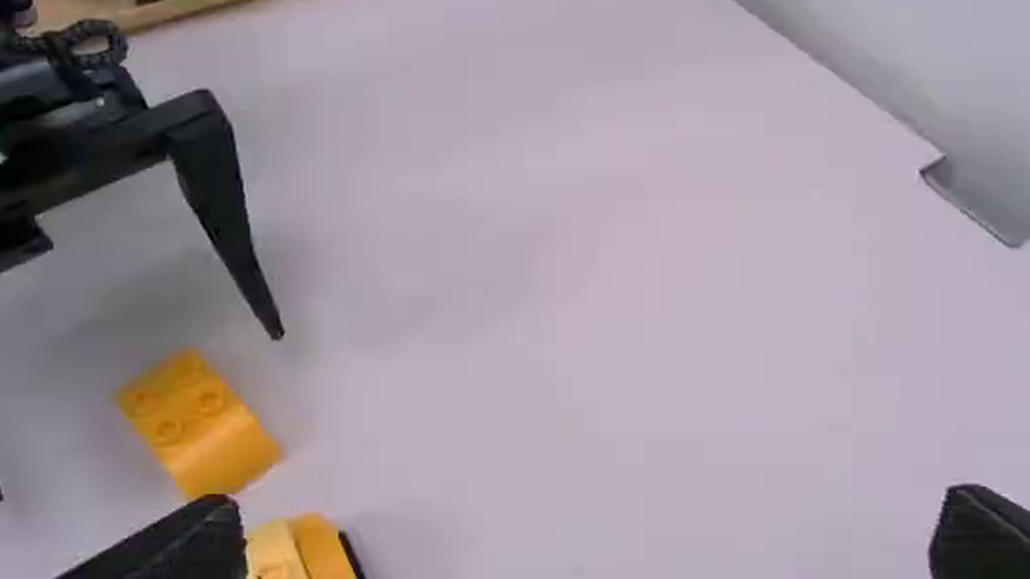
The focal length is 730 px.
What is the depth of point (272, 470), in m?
0.265
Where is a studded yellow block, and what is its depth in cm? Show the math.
Pixel: (202, 431)
Opposite edges: (155, 369), (243, 485)
Span in pixels = √((243 − 155)² + (485 − 369)²) = 146 px
True span ≈ 5.4 cm
Depth = focal length × true span ÷ span in pixels = 730 × 5.4 ÷ 146 = 27.0 cm
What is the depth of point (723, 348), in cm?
31.7
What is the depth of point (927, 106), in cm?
43.6
